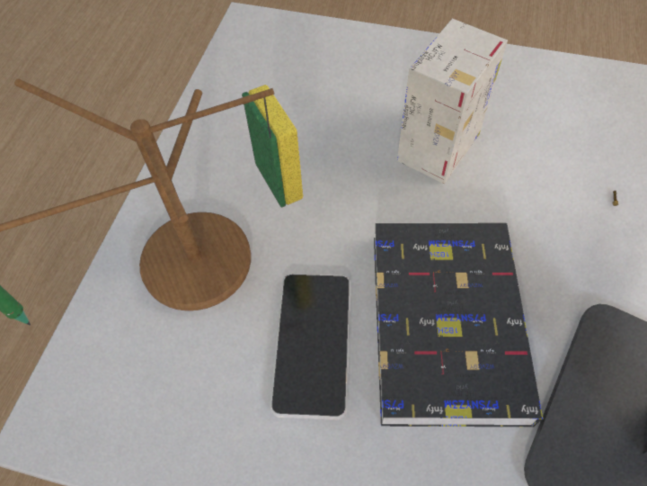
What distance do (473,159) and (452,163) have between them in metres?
0.054

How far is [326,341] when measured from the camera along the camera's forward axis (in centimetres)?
60.5

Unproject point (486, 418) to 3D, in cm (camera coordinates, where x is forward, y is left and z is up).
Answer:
(54.7, -15.4, -16.6)

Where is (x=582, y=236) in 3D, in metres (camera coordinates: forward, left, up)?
(0.675, -0.303, 0.008)

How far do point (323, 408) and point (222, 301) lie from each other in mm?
165

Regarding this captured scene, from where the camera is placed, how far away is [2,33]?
2.212 meters

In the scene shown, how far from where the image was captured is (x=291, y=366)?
0.592m

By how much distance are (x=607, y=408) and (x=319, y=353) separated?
0.286 metres

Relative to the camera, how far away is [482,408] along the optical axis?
542 millimetres

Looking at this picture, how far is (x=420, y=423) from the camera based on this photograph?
564mm

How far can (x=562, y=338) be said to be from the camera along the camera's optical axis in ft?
1.999

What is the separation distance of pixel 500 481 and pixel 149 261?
429 mm

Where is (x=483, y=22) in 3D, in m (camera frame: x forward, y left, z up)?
(2.183, -0.603, 0.830)

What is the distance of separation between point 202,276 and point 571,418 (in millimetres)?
405

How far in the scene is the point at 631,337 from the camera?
1.962ft

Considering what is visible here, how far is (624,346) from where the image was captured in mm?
593

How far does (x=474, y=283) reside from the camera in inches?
24.05
